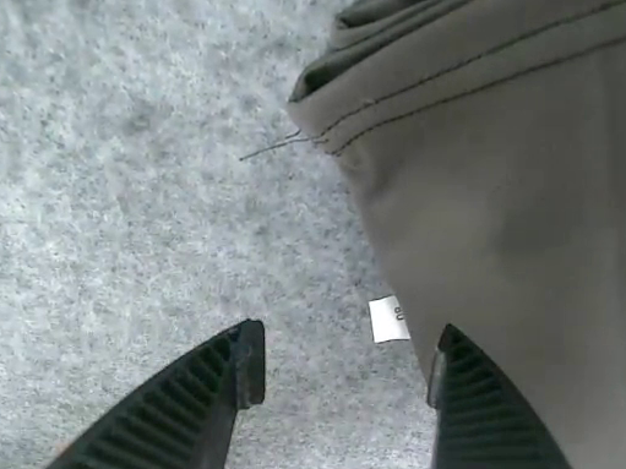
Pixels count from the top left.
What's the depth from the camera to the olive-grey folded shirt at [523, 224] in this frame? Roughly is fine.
14 centimetres.
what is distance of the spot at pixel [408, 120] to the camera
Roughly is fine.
13 centimetres or so.
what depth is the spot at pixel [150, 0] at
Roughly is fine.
15 centimetres, roughly.
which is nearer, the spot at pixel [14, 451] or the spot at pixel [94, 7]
The nearer one is the spot at pixel [94, 7].
